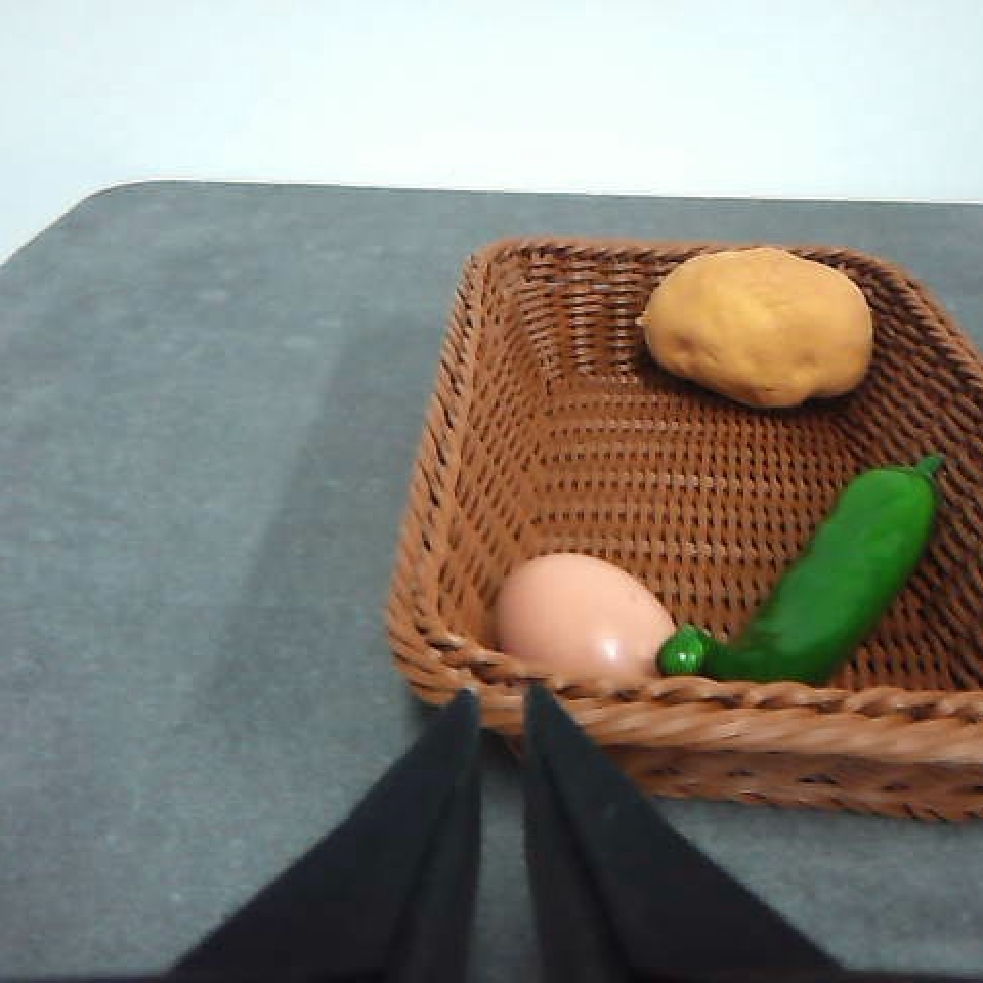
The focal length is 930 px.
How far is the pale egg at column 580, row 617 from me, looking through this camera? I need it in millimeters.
The distance from the camera to the pale egg at column 580, row 617 is 244 mm.
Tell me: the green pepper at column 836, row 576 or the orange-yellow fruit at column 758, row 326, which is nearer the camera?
Between the green pepper at column 836, row 576 and the orange-yellow fruit at column 758, row 326, the one more in the foreground is the green pepper.
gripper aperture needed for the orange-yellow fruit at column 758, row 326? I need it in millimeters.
Measured across, the orange-yellow fruit at column 758, row 326 comes to 66 mm.
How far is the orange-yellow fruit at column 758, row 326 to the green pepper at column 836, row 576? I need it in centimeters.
Straight-line distance, the orange-yellow fruit at column 758, row 326 to the green pepper at column 836, row 576: 13.4 cm.
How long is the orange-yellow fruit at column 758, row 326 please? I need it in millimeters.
The real-world length of the orange-yellow fruit at column 758, row 326 comes to approximately 94 mm.
